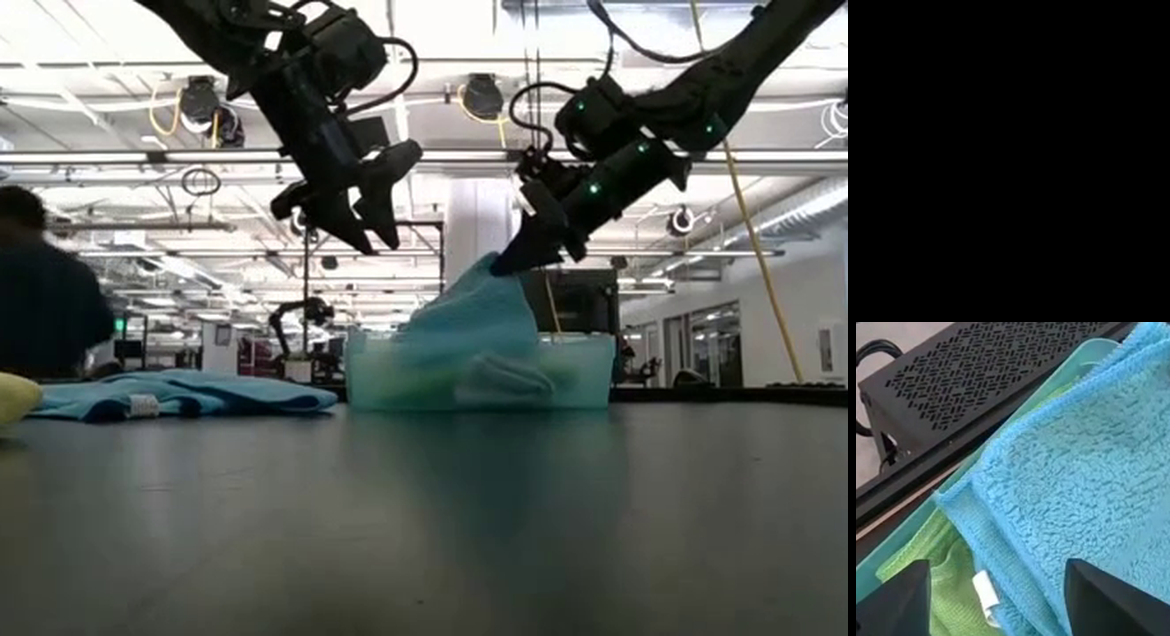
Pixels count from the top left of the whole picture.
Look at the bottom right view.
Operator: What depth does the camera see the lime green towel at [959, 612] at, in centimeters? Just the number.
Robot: 22.4
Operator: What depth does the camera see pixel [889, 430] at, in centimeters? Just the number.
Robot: 71.8
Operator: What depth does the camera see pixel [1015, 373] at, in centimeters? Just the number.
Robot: 73.9
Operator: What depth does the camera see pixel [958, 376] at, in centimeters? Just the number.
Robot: 72.3
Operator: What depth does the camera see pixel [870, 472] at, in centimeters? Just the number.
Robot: 121.7
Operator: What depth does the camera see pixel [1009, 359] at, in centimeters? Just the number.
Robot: 75.5
